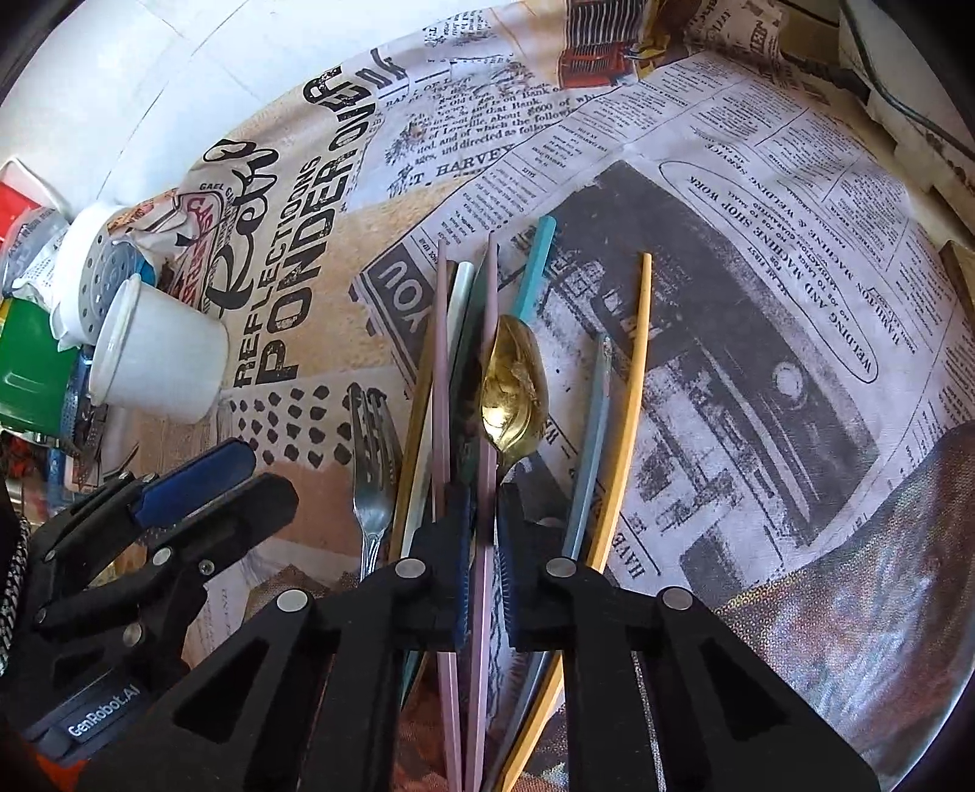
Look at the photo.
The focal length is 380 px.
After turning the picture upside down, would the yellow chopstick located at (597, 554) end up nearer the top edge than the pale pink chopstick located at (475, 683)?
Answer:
no
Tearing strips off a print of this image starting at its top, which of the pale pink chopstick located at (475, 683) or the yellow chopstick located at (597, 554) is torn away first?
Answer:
the yellow chopstick
